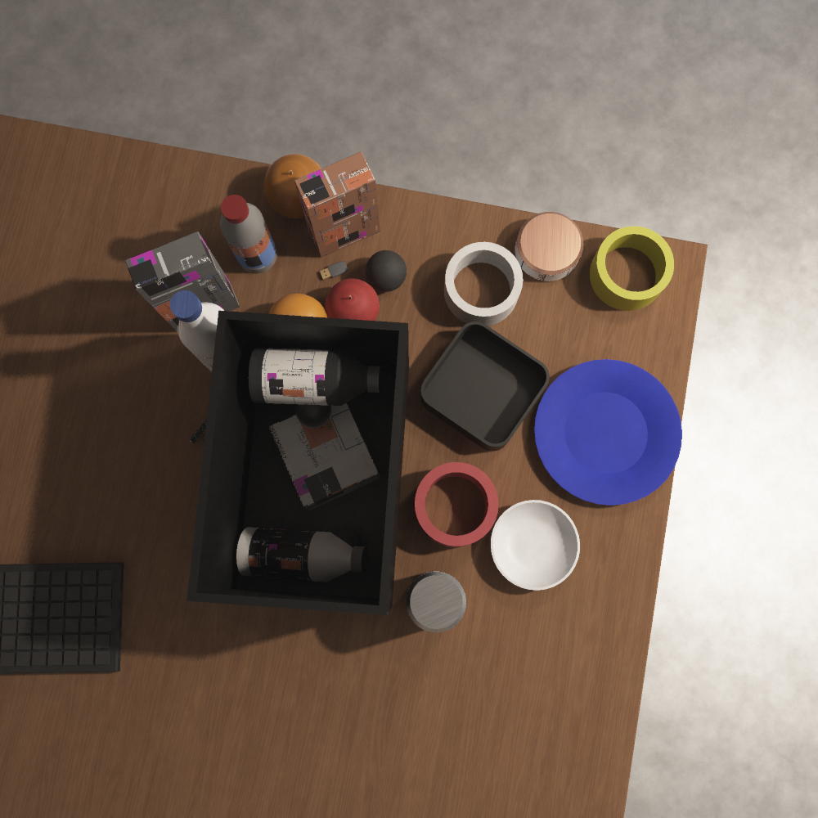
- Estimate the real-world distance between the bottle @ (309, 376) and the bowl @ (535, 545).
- Approximately 356 millimetres
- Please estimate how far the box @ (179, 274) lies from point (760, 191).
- Approximately 1434 millimetres
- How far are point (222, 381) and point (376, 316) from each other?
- Approximately 265 millimetres
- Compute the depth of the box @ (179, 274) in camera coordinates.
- Approximately 1017 millimetres
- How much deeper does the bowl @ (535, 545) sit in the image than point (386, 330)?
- Approximately 173 millimetres
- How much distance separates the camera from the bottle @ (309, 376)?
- Approximately 1015 millimetres
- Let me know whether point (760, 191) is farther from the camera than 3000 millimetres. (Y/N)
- N
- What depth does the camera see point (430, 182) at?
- Approximately 1986 millimetres
